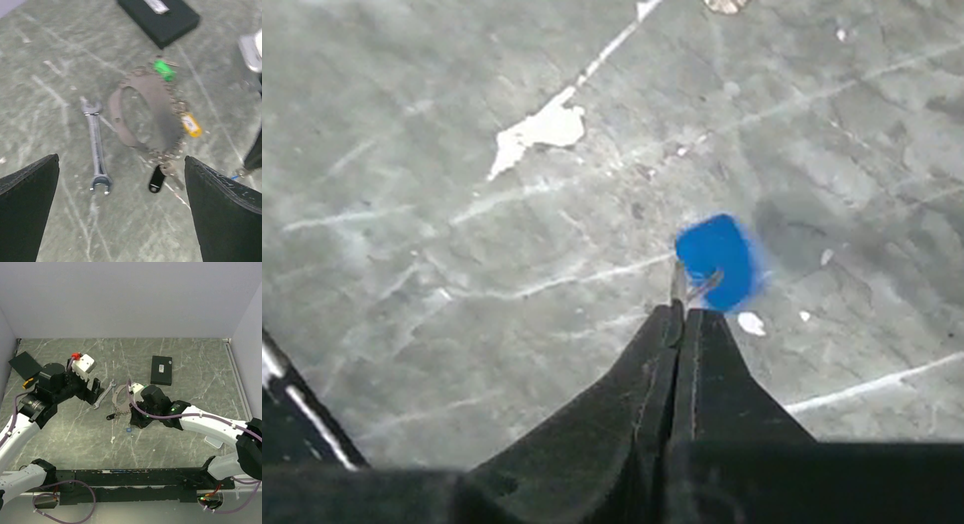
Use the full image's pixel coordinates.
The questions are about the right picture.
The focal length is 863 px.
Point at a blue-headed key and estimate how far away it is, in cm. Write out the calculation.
Location: (718, 260)
Opposite edges: (710, 216), (728, 312)
Apparent size = √((728 − 710)² + (312 − 216)²) = 98 px
Physical size ≈ 2.6 cm
Depth = focal length × physical size ÷ apparent size = 863 × 2.6 ÷ 98 = 22.9 cm
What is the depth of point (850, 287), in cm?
23.1
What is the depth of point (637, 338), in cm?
12.8
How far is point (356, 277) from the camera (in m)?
0.276
